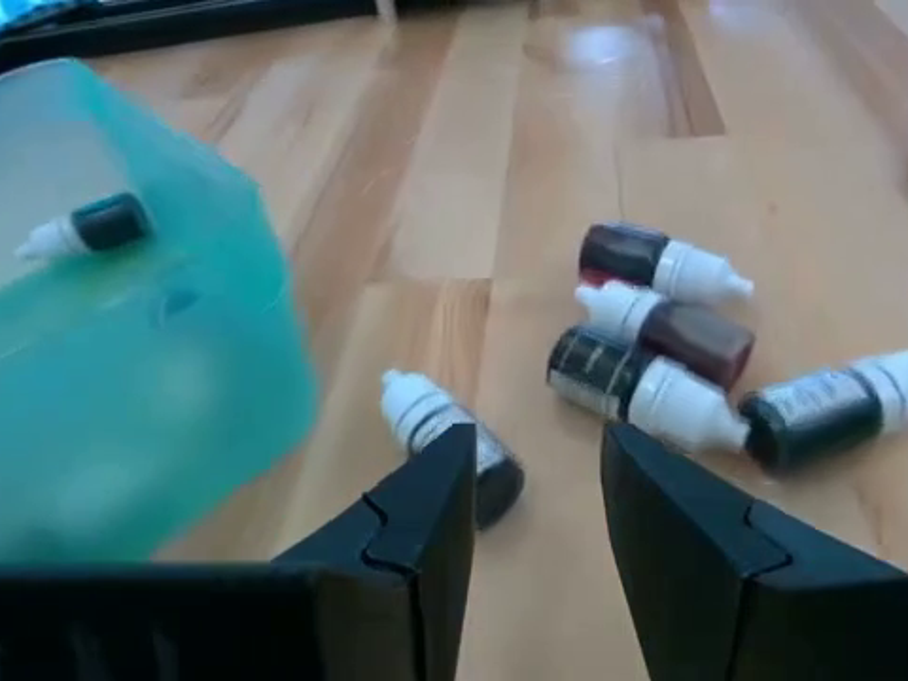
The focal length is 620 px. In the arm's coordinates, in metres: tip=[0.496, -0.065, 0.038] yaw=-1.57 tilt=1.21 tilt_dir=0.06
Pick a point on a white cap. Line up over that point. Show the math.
White cap: at (681, 415)
Where the gripper would land: (557, 558)
Gap right in the image ≈ 0.031 m
Gap up in the image ≈ 0.024 m
Image right, in the arm's axes = (cos(yaw), sin(yaw)) = (cos(-1.57), sin(-1.57)) = (0.001, -1.000)
Image up, in the arm's axes = (-sin(yaw), cos(yaw)) = (1.000, 0.001)
Move = gap right × image right + gap up × image up = 0.031 × (0.001, -1.000) + 0.024 × (1.000, 0.001) = (0.024, -0.031) m
Goal = tip + move = (0.496, -0.065) + (0.024, -0.031) = (0.520, -0.096) m
Length of the move = √(0.024² + (-0.031)²) = 0.039 m
Lined up before the move (within 0.02 m)? 0.039 ≥ 0.02, so no
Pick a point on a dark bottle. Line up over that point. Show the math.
Dark bottle: at (678, 330)
Where the gripper would land: (557, 558)
Gap right in the image ≈ 0.035 m
Gap up in the image ≈ 0.047 m
Image right, in the arm's axes = (cos(yaw), sin(yaw)) = (cos(-1.57), sin(-1.57)) = (0.001, -1.000)
Image up, in the arm's axes = (-sin(yaw), cos(yaw)) = (1.000, 0.001)
Move = gap right × image right + gap up × image up = 0.035 × (0.001, -1.000) + 0.047 × (1.000, 0.001) = (0.047, -0.035) m
Goal = tip + move = (0.496, -0.065) + (0.047, -0.035) = (0.543, -0.100) m
Length of the move = √(0.047² + (-0.035)²) = 0.059 m
Lined up before the move (within 0.02 m)? 0.059 ≥ 0.02, so no
